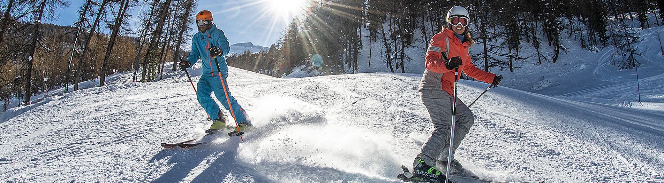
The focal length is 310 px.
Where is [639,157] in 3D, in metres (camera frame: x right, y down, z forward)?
(3.31, 0.72, 3.35)

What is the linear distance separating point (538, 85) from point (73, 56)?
29.8 m

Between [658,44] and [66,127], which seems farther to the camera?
[658,44]

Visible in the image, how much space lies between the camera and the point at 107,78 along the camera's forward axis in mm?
31516

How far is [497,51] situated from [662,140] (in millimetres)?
31499

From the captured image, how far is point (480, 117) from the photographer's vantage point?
518 cm

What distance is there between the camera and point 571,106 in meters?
6.75

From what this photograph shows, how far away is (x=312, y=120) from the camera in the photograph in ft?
16.7

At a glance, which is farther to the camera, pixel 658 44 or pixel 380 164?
pixel 658 44

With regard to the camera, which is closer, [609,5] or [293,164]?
[293,164]

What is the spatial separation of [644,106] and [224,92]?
14.3m

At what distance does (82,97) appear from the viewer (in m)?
8.39

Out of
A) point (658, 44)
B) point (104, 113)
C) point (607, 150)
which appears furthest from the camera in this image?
point (658, 44)

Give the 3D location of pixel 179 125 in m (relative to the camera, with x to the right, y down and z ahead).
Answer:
(-2.49, 0.56, 5.07)

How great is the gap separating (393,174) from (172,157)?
2.45 m

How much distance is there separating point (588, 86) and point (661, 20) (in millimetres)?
24322

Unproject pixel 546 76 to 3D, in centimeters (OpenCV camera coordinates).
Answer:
(1794, -127, 2600)

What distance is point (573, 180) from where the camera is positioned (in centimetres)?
292

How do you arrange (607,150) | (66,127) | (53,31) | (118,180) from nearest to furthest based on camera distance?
(118,180) < (607,150) < (66,127) < (53,31)

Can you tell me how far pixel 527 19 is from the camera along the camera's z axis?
3231 cm

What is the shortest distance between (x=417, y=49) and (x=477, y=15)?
12.8 metres

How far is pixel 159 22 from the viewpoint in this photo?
61.6 feet

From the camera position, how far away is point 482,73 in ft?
11.0
